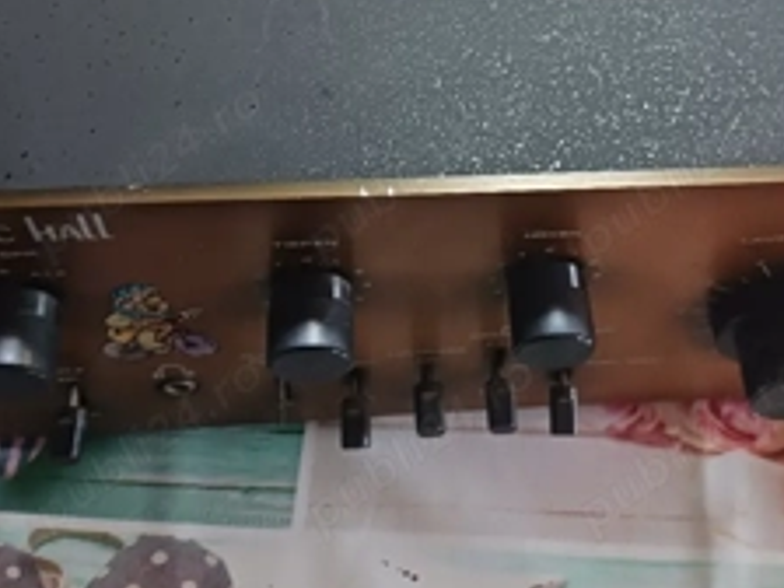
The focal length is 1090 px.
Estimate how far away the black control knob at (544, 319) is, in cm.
32.6
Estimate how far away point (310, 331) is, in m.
0.308
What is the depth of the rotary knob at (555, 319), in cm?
32.6
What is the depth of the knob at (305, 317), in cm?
32.1
